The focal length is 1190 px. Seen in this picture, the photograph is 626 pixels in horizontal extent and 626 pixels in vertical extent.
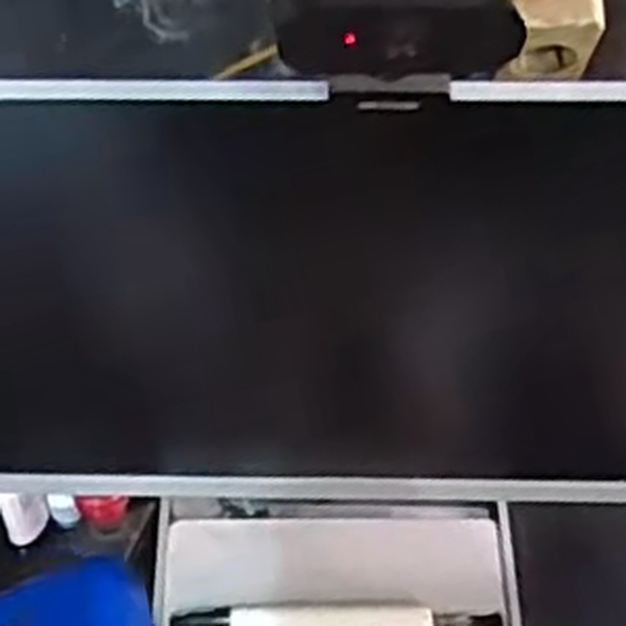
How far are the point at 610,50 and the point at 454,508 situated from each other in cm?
37.0

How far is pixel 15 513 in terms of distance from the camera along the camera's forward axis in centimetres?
71.4

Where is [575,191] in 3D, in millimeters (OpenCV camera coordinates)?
(197, -91, 901)

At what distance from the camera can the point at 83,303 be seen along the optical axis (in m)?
0.878

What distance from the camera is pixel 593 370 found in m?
0.937

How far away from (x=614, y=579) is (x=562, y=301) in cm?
26.0

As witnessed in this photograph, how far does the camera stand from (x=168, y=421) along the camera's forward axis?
0.900 metres

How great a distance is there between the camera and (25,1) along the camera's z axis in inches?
32.53

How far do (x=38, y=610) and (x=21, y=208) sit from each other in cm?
56.9

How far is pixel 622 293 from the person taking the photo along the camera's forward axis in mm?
910

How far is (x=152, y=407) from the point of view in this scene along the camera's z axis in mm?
896

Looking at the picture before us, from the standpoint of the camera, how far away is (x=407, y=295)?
902 mm

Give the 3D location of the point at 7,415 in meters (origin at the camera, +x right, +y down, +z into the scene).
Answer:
(-0.221, 0.074, 0.859)

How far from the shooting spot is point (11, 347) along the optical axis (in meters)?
0.861

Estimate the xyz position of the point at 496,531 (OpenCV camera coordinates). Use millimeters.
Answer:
(113, 135, 747)

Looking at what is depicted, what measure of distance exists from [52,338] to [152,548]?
8.10 inches
